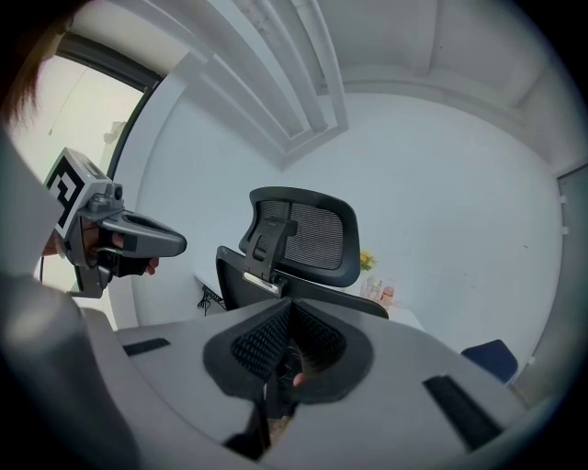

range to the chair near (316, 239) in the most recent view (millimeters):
278
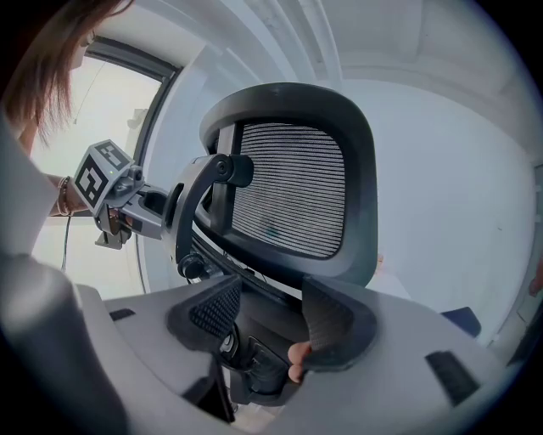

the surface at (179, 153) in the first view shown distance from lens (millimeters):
470
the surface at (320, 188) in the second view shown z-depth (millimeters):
87
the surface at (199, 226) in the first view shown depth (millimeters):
644
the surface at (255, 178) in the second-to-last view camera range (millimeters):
914
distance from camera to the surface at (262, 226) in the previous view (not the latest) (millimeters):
268
